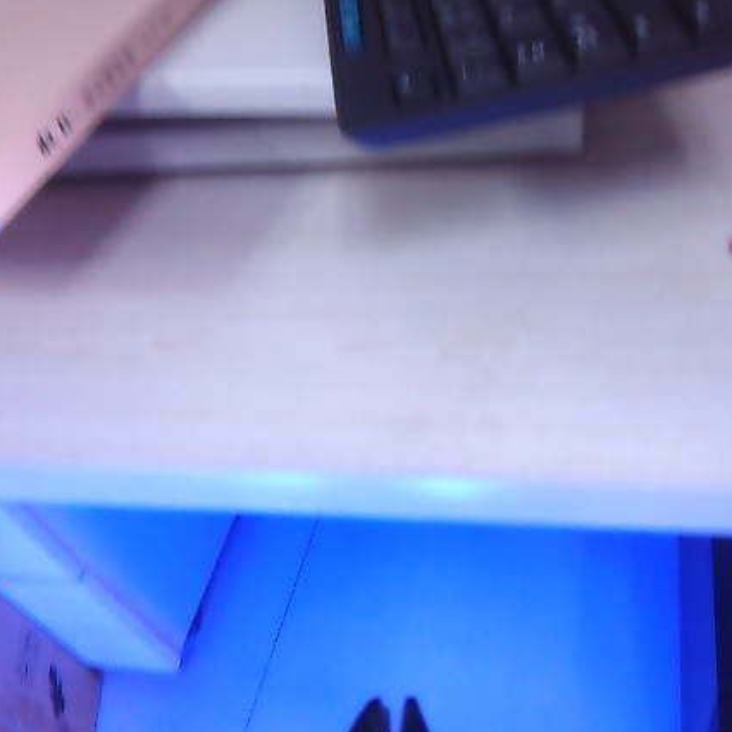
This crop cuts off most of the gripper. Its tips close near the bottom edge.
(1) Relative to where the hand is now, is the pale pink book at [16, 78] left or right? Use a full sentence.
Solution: Measured against the claw, the pale pink book at [16, 78] lies left.
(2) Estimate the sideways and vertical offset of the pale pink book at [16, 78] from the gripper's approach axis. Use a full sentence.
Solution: To center the pale pink book at [16, 78] on the tool axis, the gripper moves 17.0 cm left and 3.2 cm up.
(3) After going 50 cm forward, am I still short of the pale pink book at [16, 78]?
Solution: No
